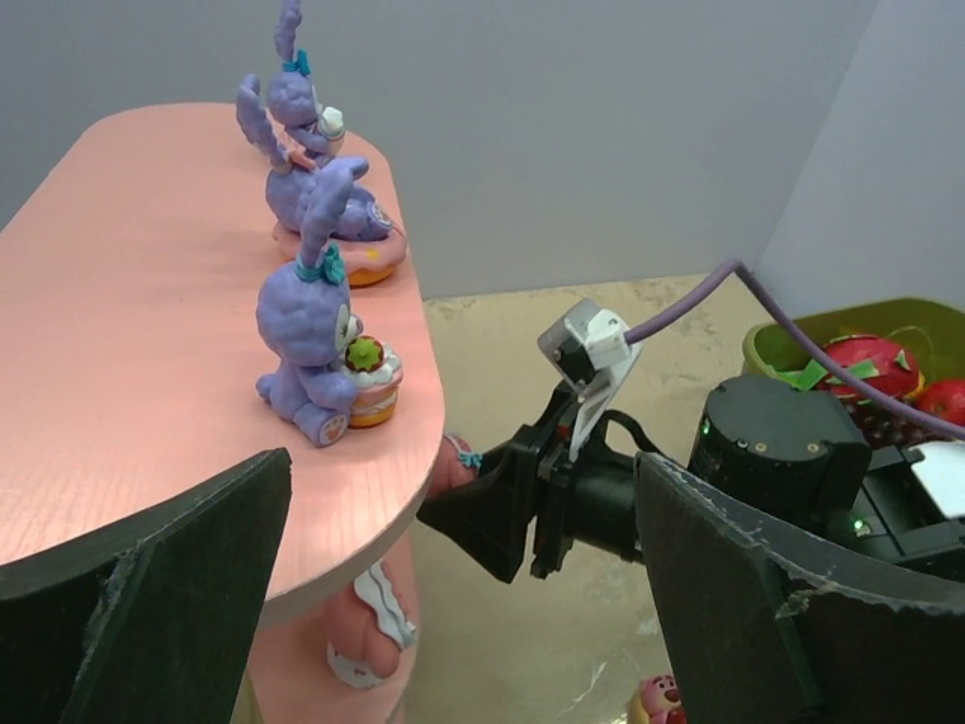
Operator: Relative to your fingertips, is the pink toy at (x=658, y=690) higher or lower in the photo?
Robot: Lower
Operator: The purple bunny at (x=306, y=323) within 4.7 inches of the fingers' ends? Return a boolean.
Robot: True
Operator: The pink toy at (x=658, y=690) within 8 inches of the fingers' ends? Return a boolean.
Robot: False
